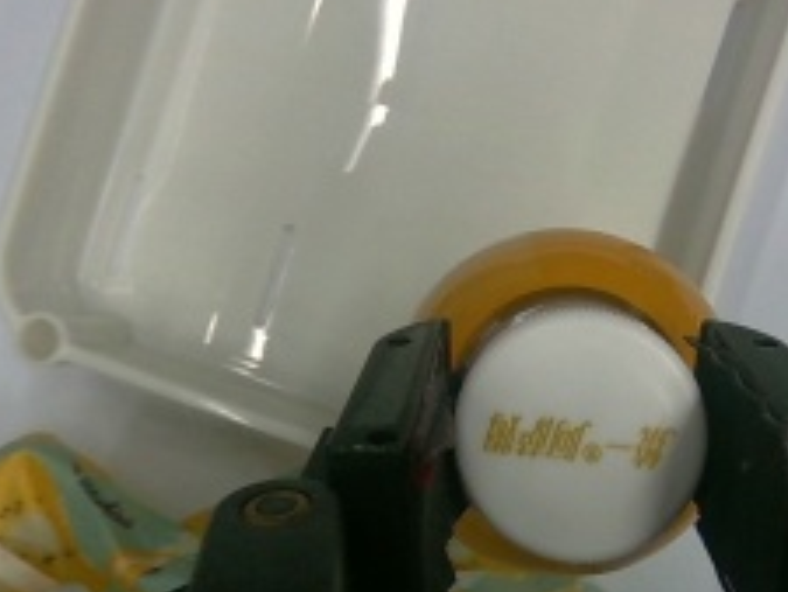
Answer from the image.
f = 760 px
<question>I'm curious how wide the white cap at pixel (579, 401) is.</question>
<answer>About 1.3 inches across.</answer>
<question>Am I right that the small bottle at pixel (569, 306) is wider than 3 inches?</question>
<answer>No.</answer>
<question>Check the length of the small bottle at pixel (569, 306).</question>
<answer>It's about 1.9 inches long.</answer>
